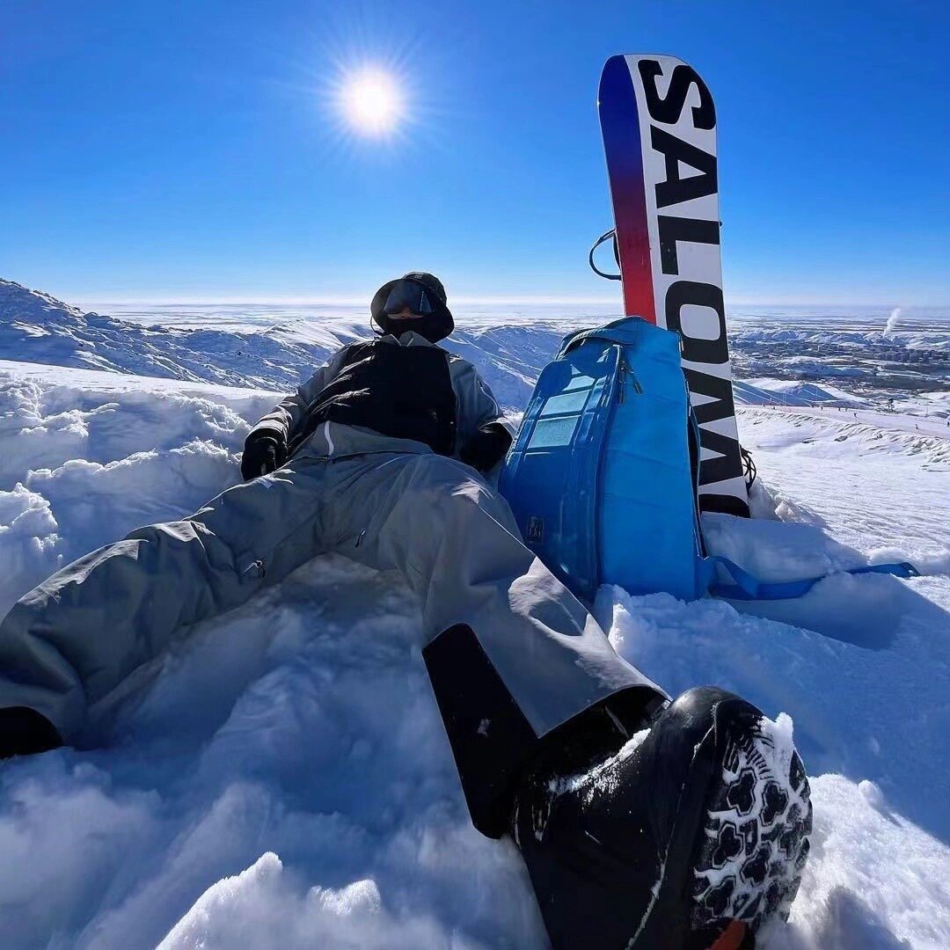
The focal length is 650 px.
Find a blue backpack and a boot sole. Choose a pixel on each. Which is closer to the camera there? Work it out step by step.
Blue backpack: pixel (621, 471), depth ≈ 114.1 cm
Boot sole: pixel (753, 832), depth ≈ 55.1 cm
Depths: 55.1 < 114.1
Answer: boot sole
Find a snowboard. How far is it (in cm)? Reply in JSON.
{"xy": [674, 241], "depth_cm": 189.5}
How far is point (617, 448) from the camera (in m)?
1.161
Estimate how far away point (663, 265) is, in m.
1.898
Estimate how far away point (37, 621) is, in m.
0.740
